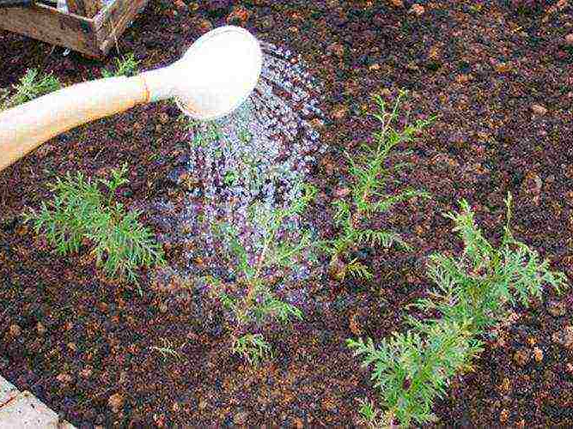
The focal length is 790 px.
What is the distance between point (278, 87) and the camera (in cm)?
356

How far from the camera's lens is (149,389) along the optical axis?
2.74 meters

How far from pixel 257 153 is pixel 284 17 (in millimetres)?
793

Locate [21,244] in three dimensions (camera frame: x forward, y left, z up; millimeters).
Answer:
(3040, 1023, -117)

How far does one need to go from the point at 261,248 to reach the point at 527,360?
1.08 meters

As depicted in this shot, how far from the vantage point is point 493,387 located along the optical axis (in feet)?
9.14

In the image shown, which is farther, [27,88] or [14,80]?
[14,80]

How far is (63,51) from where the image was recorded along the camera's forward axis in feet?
12.1

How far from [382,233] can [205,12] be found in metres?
1.60

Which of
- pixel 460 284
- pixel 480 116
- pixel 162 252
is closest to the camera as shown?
pixel 460 284

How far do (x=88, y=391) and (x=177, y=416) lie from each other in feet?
1.06

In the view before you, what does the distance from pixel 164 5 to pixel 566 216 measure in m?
2.09

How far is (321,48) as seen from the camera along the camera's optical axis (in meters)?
3.65

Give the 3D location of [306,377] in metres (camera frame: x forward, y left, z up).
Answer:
(2.77, -0.07, -0.58)

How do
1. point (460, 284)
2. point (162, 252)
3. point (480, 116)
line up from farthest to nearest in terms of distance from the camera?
1. point (480, 116)
2. point (162, 252)
3. point (460, 284)

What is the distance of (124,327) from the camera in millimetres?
2865

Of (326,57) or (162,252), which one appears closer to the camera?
(162,252)

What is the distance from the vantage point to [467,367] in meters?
2.64

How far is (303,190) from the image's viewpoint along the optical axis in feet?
10.7

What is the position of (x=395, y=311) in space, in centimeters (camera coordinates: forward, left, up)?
(293, -41, -36)

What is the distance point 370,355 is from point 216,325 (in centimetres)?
77

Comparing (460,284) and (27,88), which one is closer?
(460,284)

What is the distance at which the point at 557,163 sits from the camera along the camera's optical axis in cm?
334
